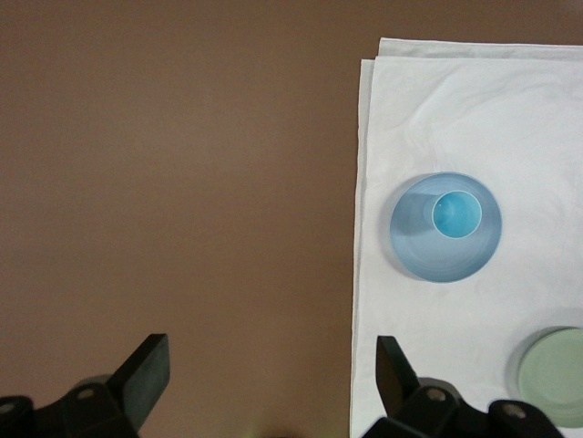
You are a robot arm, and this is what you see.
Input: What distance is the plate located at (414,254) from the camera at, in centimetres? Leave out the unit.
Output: 64.0
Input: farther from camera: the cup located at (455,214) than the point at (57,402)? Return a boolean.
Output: True
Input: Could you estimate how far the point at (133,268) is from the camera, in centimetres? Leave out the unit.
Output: 68.0
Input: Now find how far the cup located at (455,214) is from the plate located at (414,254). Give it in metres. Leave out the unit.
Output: 0.098
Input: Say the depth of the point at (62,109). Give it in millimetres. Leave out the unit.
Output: 642
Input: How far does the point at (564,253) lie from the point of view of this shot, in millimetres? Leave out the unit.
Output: 634
